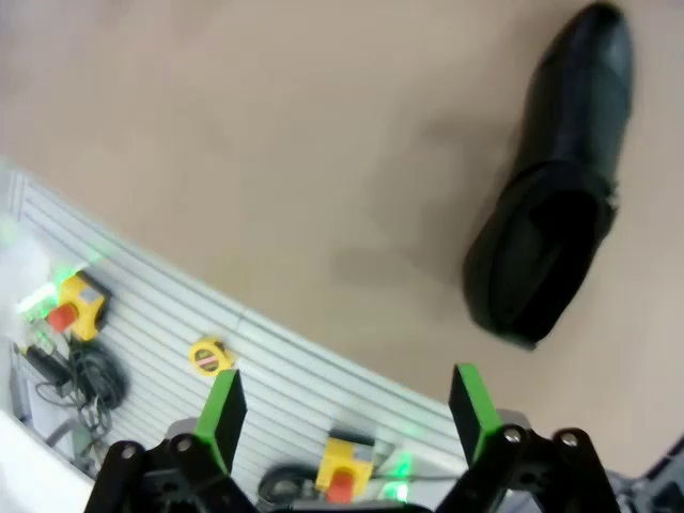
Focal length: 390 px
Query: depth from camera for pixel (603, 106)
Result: 0.199 m
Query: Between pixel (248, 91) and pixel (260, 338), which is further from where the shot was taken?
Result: Pixel (260, 338)
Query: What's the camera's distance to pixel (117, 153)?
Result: 0.326 m
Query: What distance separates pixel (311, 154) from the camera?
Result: 0.300 m
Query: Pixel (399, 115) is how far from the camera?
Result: 0.280 m
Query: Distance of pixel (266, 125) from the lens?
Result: 0.298 m
